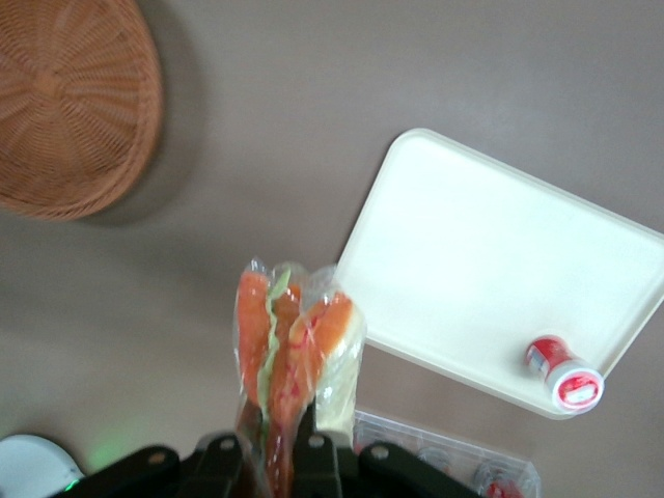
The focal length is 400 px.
Q1. Find the round reddish-brown basket. Give the pixel, then the depth in mm. Answer 'not visible' if you can't see it.
A1. (62, 103), 461 millimeters

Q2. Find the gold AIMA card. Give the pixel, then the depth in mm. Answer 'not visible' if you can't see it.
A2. not visible

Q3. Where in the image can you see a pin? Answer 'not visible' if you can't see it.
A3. not visible

